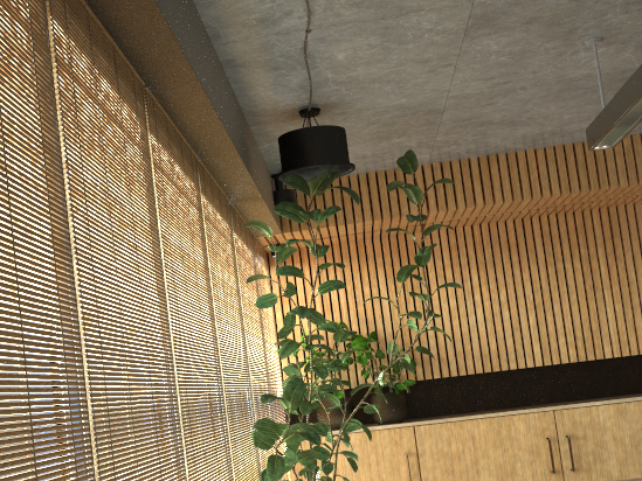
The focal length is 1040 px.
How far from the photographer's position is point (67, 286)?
9.49 ft

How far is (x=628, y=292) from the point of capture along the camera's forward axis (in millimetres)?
10091

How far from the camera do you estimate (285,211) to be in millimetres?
6997

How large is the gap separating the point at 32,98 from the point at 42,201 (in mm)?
284

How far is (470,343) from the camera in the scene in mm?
10286

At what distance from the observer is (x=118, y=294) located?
3.52m

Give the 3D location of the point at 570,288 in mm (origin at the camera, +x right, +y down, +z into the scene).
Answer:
(2355, 470, 10117)

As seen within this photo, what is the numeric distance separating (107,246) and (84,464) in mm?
894

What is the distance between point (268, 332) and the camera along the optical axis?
9257 millimetres

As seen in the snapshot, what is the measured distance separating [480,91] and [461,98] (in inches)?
6.1

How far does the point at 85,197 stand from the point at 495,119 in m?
5.17

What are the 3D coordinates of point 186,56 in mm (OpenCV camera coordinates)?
(-560, -763, 4328)

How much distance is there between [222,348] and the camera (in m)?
6.09

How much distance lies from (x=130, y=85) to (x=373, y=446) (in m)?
5.83

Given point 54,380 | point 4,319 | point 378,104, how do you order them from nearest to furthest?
point 4,319 < point 54,380 < point 378,104

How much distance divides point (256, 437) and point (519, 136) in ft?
11.1

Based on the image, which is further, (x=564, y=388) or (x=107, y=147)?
(x=564, y=388)

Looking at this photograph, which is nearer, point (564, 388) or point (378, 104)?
point (378, 104)

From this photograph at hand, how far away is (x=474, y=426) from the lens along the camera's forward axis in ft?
30.8

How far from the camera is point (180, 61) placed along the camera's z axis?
4342 mm

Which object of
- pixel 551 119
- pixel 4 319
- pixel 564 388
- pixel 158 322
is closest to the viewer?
pixel 4 319

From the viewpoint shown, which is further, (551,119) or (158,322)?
(551,119)

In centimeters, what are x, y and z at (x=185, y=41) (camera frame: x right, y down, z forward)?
(-57, -83, 436)
